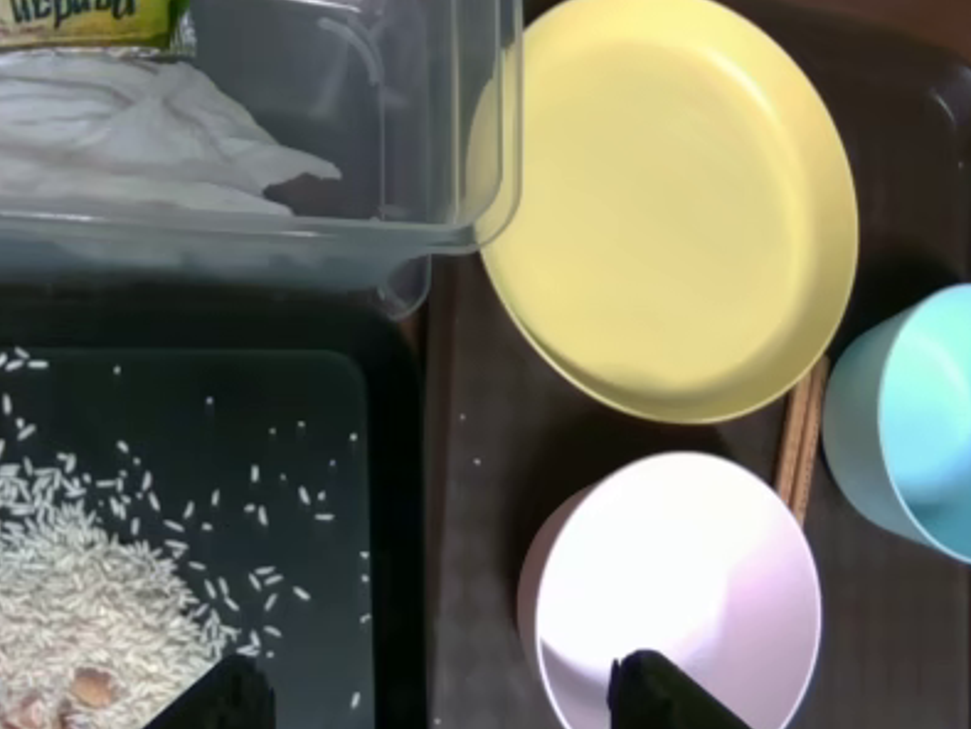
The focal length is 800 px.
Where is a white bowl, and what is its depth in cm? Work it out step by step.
Position in the image: (669, 562)
Edges: (520, 634), (818, 578)
Size in pixels = sqrt((818 - 520)^2 + (634 - 578)^2) = 303 px
Physical size ≈ 11.9 cm
Distance = focal length * physical size / size in pixels = 800 * 11.9 / 303 = 31.4 cm
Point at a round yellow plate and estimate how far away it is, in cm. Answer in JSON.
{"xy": [669, 259], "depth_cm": 35.0}
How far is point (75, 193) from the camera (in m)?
0.257
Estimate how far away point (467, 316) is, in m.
0.324
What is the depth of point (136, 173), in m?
0.261
